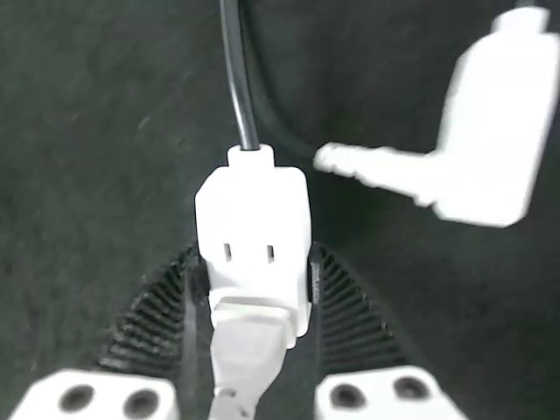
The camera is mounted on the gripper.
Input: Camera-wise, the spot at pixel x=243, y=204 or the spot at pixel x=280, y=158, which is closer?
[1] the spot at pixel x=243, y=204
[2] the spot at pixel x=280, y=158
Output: 1
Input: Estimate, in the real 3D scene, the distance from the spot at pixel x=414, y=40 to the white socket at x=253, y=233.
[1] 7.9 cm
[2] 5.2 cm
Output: 1
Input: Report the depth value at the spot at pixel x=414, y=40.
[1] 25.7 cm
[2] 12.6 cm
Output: 2
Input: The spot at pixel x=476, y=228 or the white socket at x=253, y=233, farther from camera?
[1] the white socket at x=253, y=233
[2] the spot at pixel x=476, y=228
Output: 2
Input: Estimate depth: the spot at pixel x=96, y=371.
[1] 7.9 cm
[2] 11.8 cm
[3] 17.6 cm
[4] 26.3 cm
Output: 1
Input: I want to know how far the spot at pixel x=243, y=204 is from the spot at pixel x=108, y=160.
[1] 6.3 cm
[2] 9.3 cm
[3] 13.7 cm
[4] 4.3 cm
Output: 1
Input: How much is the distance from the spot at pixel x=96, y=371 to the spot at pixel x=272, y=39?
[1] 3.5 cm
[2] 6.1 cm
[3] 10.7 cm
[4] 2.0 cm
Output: 3
